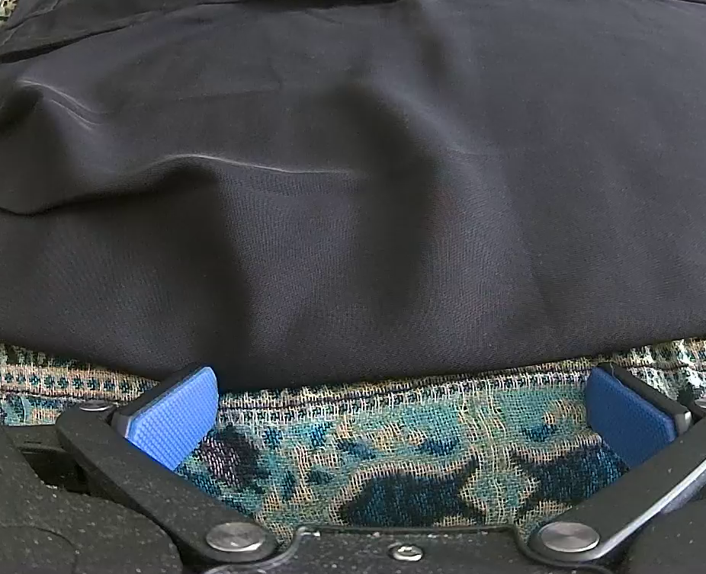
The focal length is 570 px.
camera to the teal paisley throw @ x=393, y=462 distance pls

15.0 cm.

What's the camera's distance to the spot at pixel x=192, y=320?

16.7 cm.

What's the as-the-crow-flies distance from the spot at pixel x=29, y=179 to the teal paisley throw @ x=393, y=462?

16.6 cm.

